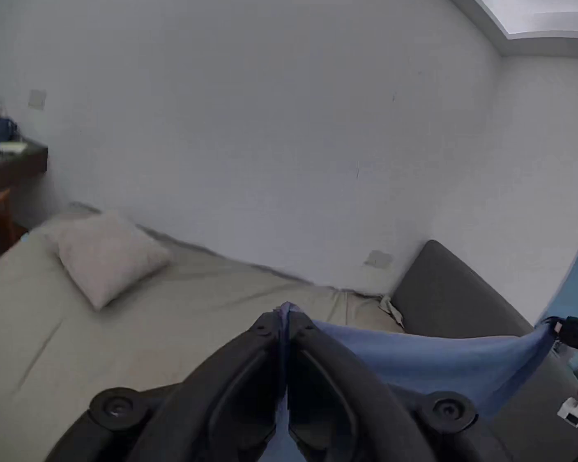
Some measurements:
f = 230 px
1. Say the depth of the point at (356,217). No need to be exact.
1155mm.
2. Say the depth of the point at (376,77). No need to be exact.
855mm.
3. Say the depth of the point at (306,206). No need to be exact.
1100mm.
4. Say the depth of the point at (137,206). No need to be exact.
994mm.
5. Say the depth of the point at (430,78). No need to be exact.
856mm.
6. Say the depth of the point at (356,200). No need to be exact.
1112mm.
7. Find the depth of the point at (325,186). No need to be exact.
1067mm.
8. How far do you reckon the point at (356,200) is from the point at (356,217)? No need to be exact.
94mm.
